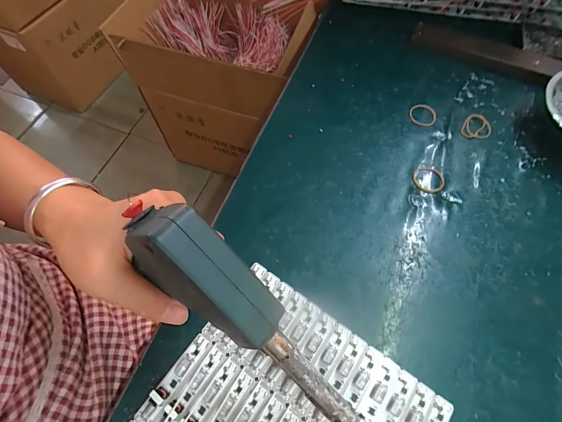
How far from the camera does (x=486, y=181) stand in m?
0.323

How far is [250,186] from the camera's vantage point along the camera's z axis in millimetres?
321

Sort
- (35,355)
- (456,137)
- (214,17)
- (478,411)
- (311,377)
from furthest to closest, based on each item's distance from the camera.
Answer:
(214,17) > (456,137) > (35,355) > (478,411) > (311,377)

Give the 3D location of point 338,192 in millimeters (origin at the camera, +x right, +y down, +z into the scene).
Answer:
(59, -19, 316)

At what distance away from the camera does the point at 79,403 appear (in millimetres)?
287

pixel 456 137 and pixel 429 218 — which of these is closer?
pixel 429 218

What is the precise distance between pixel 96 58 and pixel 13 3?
0.996 ft

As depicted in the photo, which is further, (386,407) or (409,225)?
(409,225)

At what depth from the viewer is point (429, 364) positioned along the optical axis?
251 millimetres

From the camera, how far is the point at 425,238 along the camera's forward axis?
297 mm

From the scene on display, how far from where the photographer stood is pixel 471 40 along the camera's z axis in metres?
0.390

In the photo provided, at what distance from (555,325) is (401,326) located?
0.128 meters

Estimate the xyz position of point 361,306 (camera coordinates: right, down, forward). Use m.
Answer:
(0.070, 0.083, 0.270)

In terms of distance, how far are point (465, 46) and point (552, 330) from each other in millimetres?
334

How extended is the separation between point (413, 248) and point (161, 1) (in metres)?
0.995

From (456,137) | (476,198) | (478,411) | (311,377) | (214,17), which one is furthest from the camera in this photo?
(214,17)

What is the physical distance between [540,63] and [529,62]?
0.038ft

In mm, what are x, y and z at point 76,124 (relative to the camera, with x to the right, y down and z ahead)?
(-897, -380, 1356)

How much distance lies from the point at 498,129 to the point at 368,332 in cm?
27.5

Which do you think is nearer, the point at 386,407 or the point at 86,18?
the point at 386,407

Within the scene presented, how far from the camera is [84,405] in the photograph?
11.32 inches

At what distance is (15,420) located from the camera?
0.809ft

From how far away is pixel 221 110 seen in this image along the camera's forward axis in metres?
0.854
